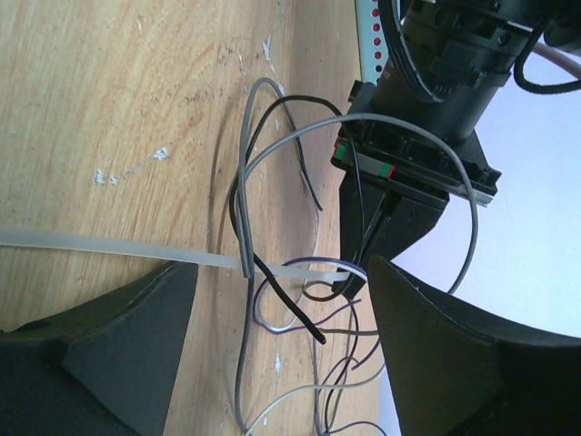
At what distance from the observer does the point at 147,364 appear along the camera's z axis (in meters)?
0.100

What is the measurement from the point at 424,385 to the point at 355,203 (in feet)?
0.360

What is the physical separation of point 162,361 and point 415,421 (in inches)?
3.00

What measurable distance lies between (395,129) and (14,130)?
15.3 centimetres

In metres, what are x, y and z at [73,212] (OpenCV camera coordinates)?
(-0.066, -0.002, 0.107)

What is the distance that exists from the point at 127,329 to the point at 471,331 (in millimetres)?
79

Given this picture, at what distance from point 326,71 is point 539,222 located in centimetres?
51.5

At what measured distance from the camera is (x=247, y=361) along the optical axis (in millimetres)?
202

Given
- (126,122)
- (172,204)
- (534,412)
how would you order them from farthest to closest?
(172,204), (126,122), (534,412)

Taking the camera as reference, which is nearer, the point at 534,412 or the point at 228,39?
the point at 534,412

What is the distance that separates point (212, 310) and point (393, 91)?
0.144 metres

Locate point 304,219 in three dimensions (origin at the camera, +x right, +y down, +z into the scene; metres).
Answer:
(0.010, 0.001, 0.271)

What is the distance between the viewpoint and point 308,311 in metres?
0.286

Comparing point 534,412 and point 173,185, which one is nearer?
point 534,412

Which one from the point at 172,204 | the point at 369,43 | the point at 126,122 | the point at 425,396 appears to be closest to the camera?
the point at 425,396

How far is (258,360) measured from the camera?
21.4 centimetres

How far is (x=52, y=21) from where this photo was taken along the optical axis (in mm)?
100

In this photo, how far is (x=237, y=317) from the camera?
19.3 centimetres

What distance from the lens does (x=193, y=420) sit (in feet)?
0.526

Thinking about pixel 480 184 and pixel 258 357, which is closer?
pixel 480 184

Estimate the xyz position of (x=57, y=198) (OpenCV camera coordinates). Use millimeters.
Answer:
(-67, -6, 103)

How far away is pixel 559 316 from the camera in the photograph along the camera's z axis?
58.0cm

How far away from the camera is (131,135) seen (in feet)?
0.415
